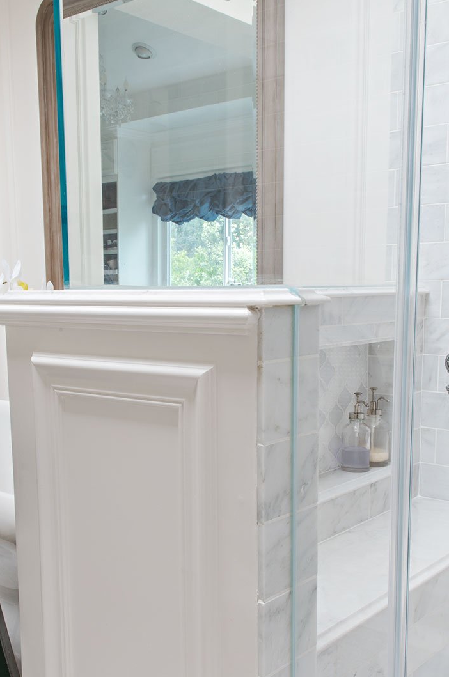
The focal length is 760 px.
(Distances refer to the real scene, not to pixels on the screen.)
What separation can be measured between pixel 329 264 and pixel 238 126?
24 cm

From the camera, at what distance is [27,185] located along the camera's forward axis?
337 centimetres

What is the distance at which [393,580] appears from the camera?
3.09ft

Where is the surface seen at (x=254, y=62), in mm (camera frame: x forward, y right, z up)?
(1107, 42, 384)

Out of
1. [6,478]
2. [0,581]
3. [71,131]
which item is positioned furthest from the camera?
[6,478]

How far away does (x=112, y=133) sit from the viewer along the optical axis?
1300 mm

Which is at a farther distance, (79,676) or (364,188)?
(79,676)

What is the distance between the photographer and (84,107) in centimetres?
134

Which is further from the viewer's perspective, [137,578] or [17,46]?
[17,46]

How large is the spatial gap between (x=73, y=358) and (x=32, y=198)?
2338 millimetres

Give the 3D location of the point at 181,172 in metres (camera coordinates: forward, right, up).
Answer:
(1.18, -0.07, 0.25)

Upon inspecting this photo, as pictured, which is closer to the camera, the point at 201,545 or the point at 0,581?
the point at 201,545

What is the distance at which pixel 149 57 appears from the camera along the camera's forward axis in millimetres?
1232

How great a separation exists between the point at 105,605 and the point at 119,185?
2.24 ft

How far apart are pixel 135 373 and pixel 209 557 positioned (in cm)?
28

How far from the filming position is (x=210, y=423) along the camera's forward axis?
38.9 inches

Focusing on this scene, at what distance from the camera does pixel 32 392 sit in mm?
1265

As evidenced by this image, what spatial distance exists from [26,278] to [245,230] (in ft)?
7.98

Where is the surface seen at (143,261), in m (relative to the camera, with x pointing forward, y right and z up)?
(1.21, -0.13, 0.12)

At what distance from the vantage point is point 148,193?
1228 millimetres

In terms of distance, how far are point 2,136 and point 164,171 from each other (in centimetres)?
249

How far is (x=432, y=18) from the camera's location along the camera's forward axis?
951 mm

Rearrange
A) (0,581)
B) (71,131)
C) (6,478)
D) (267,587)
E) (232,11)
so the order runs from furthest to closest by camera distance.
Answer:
(6,478), (0,581), (71,131), (232,11), (267,587)
